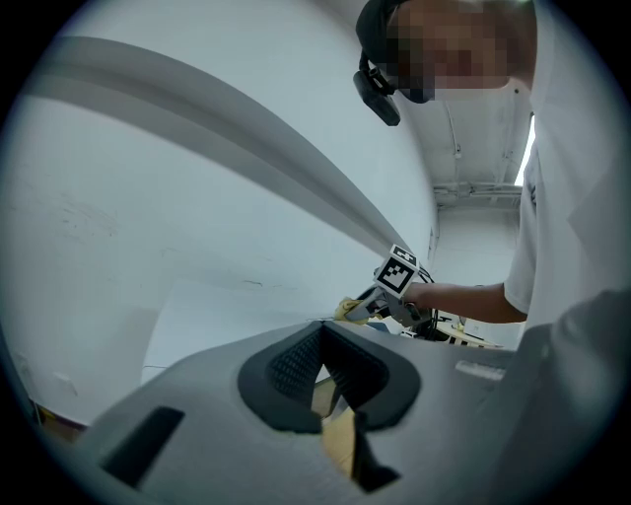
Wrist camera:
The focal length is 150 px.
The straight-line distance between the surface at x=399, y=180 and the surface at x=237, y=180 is 111.3 cm.
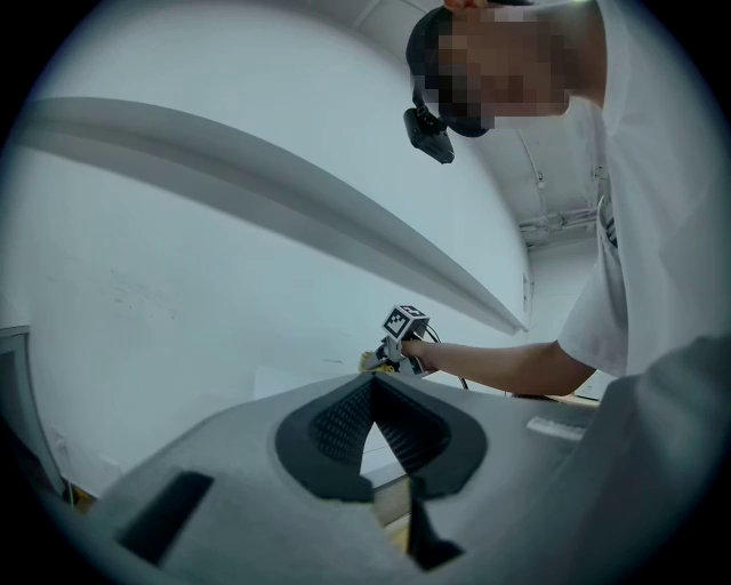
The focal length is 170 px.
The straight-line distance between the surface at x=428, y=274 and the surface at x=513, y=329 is 229.1 cm.
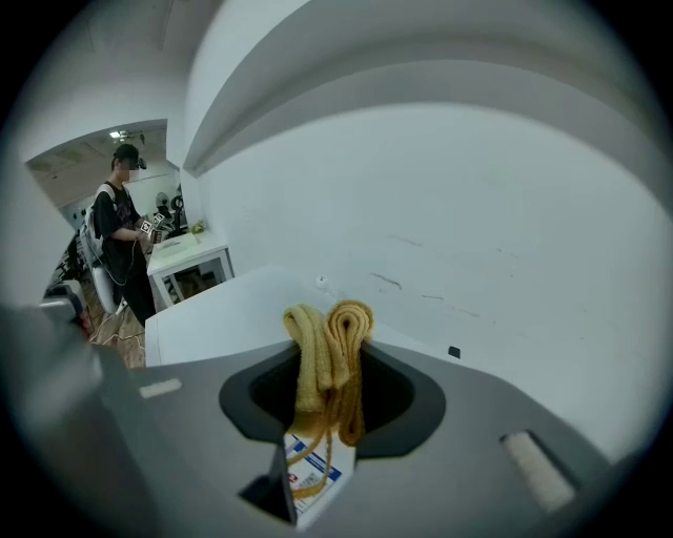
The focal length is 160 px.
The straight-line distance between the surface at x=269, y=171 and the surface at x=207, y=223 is 148.7 cm.
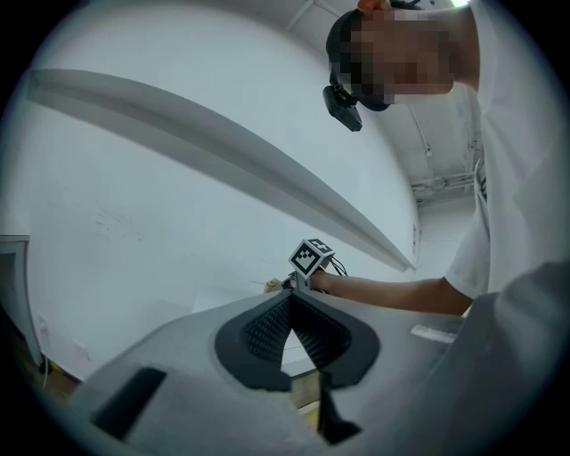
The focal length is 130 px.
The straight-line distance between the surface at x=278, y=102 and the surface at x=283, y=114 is 6.8 cm.
